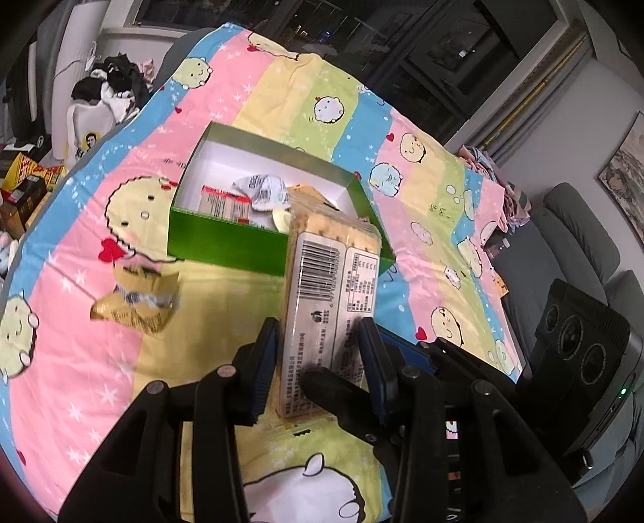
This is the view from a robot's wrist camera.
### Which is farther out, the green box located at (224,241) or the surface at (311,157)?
The surface at (311,157).

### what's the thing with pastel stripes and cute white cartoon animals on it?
a cloth covering the table

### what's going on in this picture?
a black gripper is holding a clear, labelled snack pack over a colorful striped cloth, with an open box of small packets behind it and a gray chair off to the right.

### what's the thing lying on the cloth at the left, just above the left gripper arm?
a small gold snack packet

